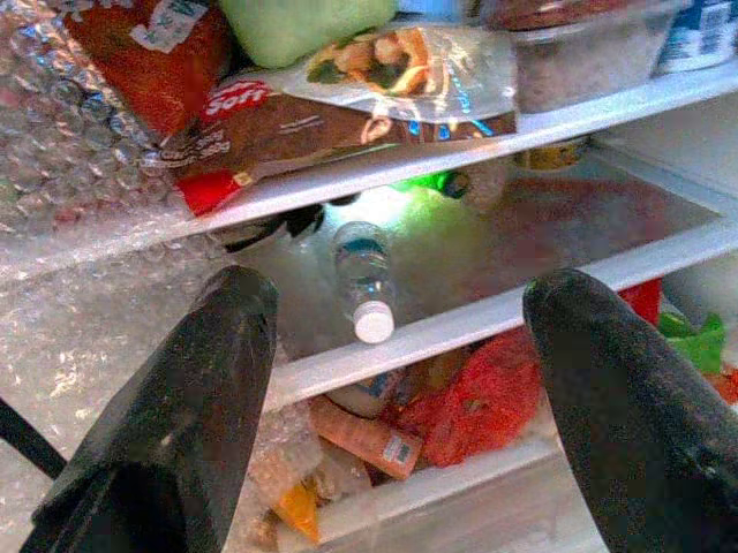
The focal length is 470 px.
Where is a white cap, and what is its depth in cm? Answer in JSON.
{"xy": [373, 317], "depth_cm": 36.5}
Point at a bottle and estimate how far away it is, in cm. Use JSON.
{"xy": [360, 242], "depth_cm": 43.8}
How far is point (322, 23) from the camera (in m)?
0.263
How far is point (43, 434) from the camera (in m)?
0.205
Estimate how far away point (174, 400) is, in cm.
6.0
